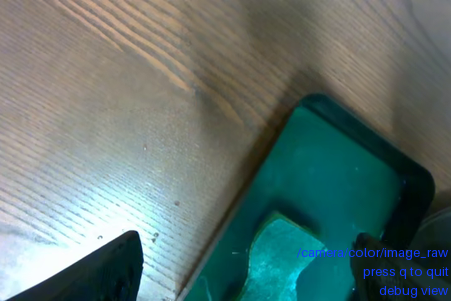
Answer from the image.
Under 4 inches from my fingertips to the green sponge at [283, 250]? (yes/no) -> No.
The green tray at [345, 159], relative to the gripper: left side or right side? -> Right.
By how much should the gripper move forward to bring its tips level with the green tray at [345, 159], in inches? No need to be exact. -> 8 inches.
